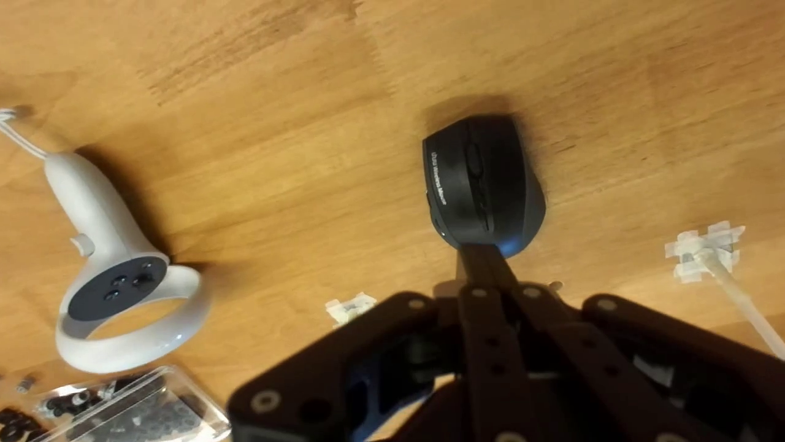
Q: Looking at this photo, which side of the controller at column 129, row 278 holds the mouse, left or right?
A: right
Q: Camera's view: is leftward or rightward the way to push the mouse so it ends up touching the controller?
A: leftward
Q: If each object's y is its pixel distance from the top edge of the image, which is farther from zero, the mouse or the controller?
A: the controller
